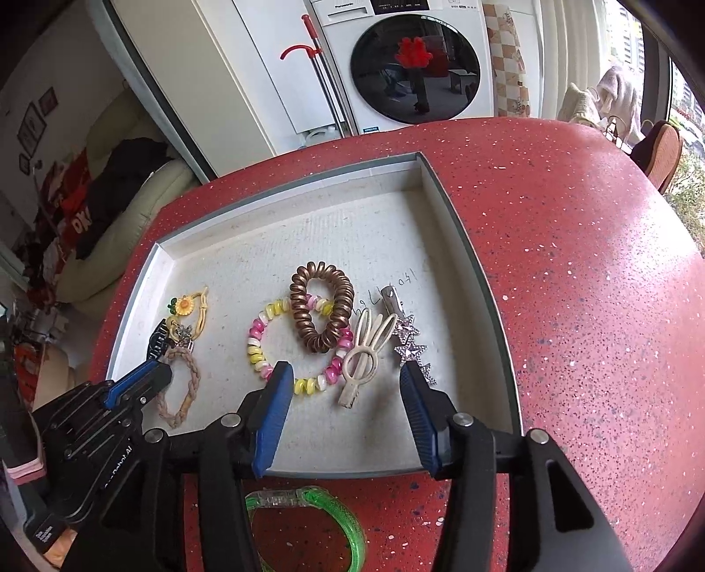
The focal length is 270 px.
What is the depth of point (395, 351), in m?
0.140
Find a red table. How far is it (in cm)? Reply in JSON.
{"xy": [573, 264], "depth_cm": 13.9}
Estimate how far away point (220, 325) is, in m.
0.195
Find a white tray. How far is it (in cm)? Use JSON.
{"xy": [467, 264], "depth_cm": 13.6}
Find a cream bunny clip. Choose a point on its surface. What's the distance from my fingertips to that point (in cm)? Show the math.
Where the fingertips would meet: pixel (347, 375), depth ~ 12.9 cm
Cream bunny clip: pixel (364, 357), depth ~ 14.2 cm
Forward = object depth - fingertip depth = 14.2 - 12.9 = 1.3 cm
Right of the fingertips ~ 0.9 cm
Down from the fingertips ~ -0.7 cm
Straight-line distance = sqrt(forward**2 + right**2 + down**2) = sqrt(1.3**2 + 0.9**2 + (-0.7)**2) = 1.7 cm
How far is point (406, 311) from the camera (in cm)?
15.7
